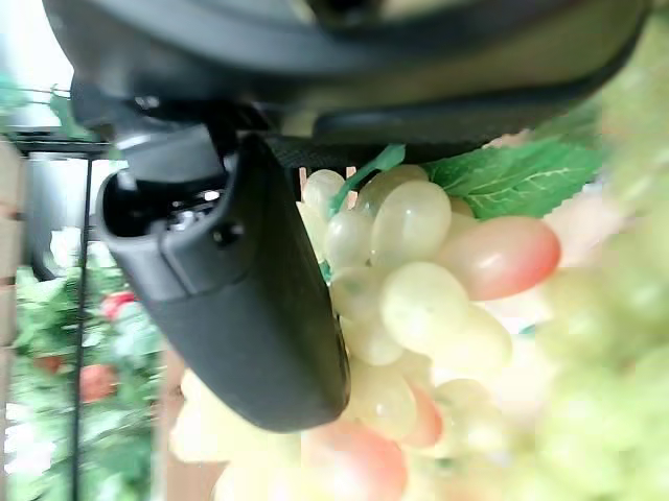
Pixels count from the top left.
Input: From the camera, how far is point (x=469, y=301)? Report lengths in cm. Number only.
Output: 9
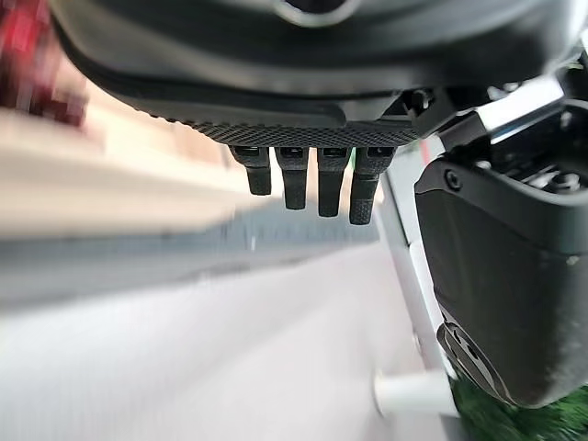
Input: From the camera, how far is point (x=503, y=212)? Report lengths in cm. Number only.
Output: 6
